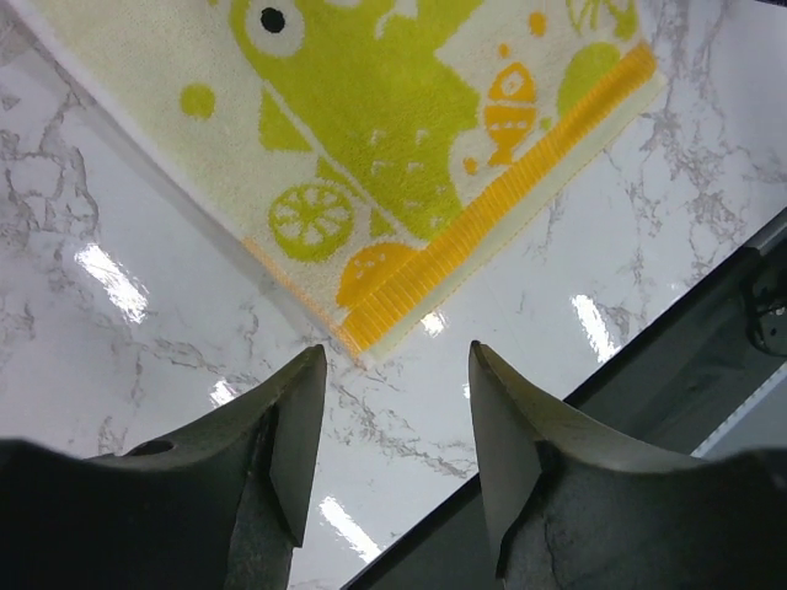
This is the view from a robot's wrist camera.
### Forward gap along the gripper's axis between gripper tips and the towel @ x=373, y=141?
about 4.4 inches

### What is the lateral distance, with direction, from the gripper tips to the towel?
0.4 inches left

